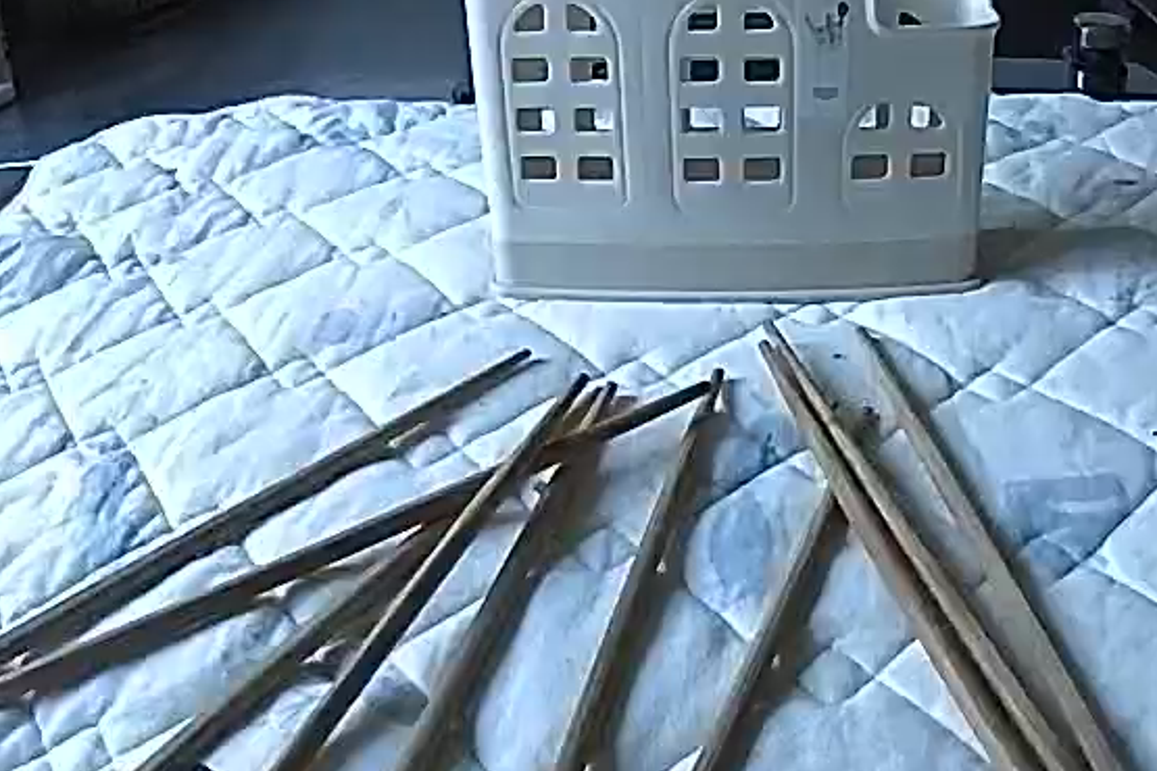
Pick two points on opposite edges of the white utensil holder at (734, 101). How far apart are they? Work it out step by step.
True size ≈ 18.5 cm
Opposite edges: (478, 98), (985, 98)
Size in the image = 985 - 478 = 507 px
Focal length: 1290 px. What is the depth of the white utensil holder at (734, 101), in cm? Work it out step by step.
Distance from the camera = focal length × true size / size in the image = 1290 × 18.5 / 507 = 47.1 cm
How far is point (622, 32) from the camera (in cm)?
43.5
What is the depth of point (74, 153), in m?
0.658
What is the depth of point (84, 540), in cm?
35.9
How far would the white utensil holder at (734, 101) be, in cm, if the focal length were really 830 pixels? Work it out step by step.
Distance from the camera = focal length × true size / size in the image = 830 × 18.5 / 507 = 30.3 cm
